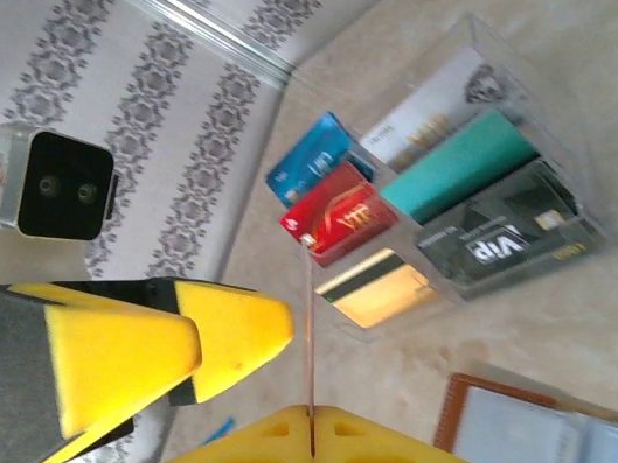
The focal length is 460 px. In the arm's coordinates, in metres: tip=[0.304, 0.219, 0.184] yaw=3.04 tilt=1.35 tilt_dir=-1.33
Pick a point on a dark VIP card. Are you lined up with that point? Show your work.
Dark VIP card: pixel (521, 226)
Where the gripper would land if it went straight down: right of the image
Gap right in the image ≈ -0.003 m
Gap up in the image ≈ 0.136 m
Image right, in the arm's axes = (cos(yaw), sin(yaw)) = (cos(3.04), sin(3.04)) = (-0.995, 0.101)
Image up, in the arm's axes = (-sin(yaw), cos(yaw)) = (-0.101, -0.995)
Move = gap right × image right + gap up × image up = -0.003 × (-0.995, 0.101) + 0.136 × (-0.101, -0.995) = (-0.011, -0.136) m
Goal = tip + move = (0.304, 0.219) + (-0.011, -0.136) = (0.293, 0.083) m
Distance to move = √((-0.011)² + (-0.136)²) = 0.136 m
Lined up (within 0.02 m)? 0.136 ≥ 0.02, so no
